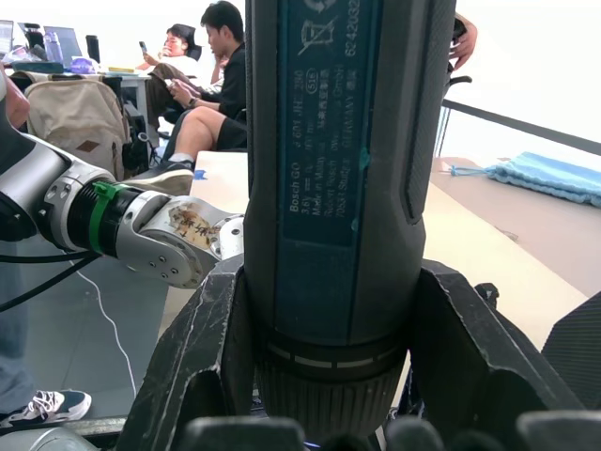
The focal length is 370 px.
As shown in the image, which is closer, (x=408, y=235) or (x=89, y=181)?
(x=408, y=235)

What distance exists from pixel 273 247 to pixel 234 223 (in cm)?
19.4

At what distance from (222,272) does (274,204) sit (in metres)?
0.02

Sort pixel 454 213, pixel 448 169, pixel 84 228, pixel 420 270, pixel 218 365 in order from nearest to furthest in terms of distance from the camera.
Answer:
pixel 218 365 < pixel 420 270 < pixel 84 228 < pixel 454 213 < pixel 448 169

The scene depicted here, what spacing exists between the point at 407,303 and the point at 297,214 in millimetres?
31

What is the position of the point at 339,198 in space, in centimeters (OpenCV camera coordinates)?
(0.7, -0.4, 6.2)

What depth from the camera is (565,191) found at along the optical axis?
0.60 meters

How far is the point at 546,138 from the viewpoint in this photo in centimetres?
94.2

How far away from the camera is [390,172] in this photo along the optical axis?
0.201 feet

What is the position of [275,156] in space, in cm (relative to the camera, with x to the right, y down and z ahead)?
(-0.4, -1.1, 6.3)

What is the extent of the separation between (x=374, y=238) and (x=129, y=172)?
1.32m

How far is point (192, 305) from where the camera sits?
69 mm

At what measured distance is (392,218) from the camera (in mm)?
64

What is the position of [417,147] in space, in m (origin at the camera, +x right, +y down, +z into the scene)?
(0.020, -0.013, 0.062)

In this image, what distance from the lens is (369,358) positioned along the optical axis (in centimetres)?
7.6

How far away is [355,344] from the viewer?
74 mm

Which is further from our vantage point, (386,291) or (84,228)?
(84,228)

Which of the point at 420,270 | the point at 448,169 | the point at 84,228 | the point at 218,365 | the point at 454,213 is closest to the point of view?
the point at 218,365

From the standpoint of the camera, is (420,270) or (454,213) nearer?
(420,270)

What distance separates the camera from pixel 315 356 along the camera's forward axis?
75 millimetres

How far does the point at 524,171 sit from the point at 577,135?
1.229ft

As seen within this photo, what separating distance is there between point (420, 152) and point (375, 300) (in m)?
0.03

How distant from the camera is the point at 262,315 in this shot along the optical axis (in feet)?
0.25
